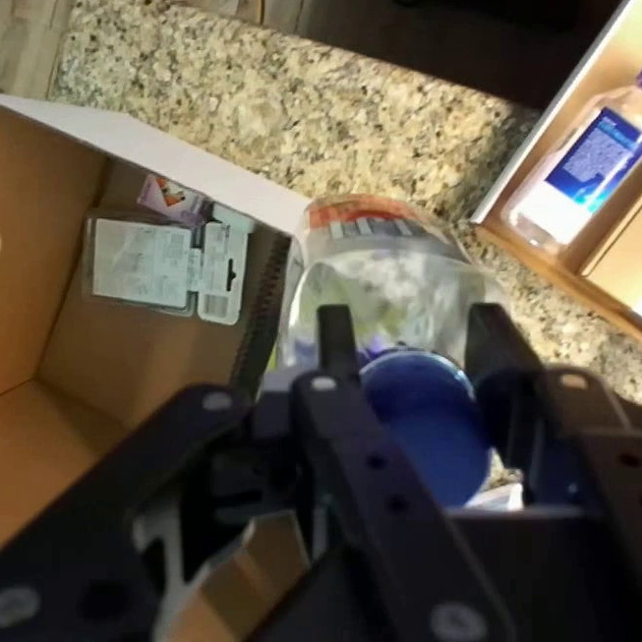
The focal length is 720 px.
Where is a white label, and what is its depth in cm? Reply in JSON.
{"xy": [143, 252], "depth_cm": 73.4}
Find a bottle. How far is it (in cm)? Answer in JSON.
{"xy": [583, 168], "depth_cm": 58.8}
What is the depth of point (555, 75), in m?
1.425
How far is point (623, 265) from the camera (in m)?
0.634
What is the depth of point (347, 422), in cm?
11.5
